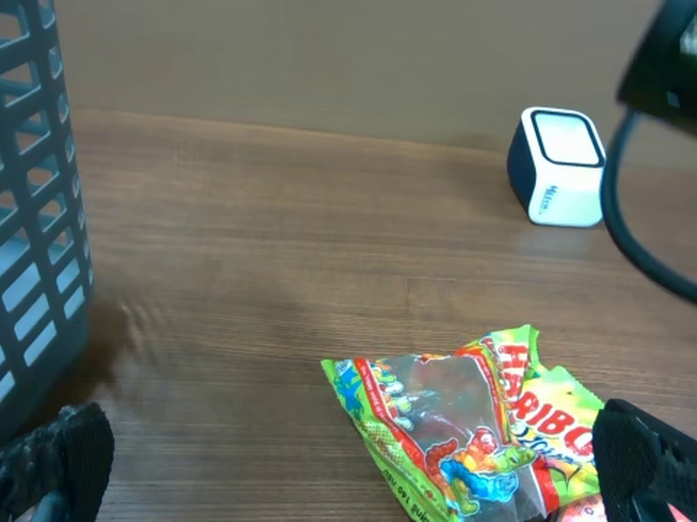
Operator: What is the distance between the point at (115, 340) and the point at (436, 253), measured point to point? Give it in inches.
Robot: 11.1
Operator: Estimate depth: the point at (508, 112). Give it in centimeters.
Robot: 60.7
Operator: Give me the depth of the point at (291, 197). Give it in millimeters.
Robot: 496
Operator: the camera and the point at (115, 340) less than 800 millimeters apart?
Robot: yep
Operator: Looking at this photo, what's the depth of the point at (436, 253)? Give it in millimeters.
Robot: 450
